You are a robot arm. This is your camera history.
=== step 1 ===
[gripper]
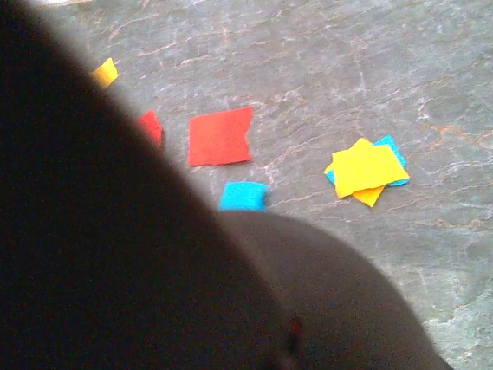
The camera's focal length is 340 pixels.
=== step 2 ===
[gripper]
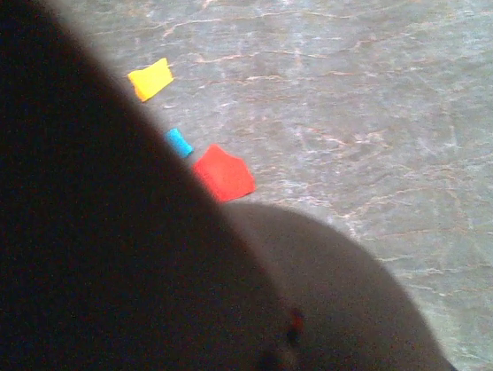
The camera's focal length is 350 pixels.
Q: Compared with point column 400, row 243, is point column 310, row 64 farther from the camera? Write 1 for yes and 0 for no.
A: 1
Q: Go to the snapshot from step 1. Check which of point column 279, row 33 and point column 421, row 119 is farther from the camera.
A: Point column 279, row 33.
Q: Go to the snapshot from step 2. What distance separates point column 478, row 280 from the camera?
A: Roughly 0.252 metres.
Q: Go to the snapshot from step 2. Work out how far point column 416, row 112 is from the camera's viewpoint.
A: Roughly 0.326 metres.
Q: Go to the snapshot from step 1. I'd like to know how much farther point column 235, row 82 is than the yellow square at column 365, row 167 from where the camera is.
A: Roughly 0.082 metres.
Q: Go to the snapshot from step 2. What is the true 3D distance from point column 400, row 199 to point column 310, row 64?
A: Roughly 0.174 metres.
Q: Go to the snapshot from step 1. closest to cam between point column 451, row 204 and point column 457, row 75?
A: Point column 451, row 204.
